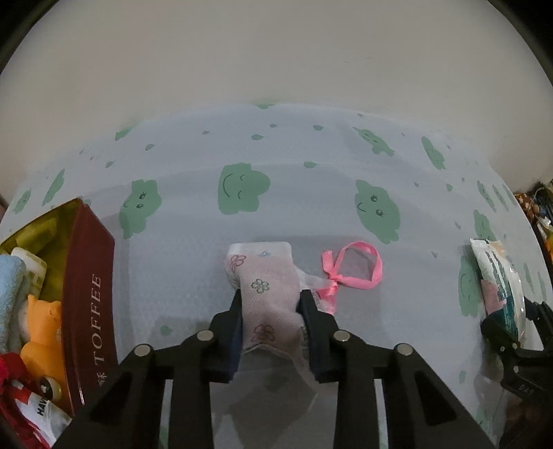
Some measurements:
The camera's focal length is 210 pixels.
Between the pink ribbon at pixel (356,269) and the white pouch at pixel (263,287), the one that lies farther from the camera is the pink ribbon.
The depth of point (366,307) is 128 millimetres.
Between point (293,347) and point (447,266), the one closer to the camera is point (293,347).
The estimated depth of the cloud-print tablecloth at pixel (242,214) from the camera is 165 millimetres.
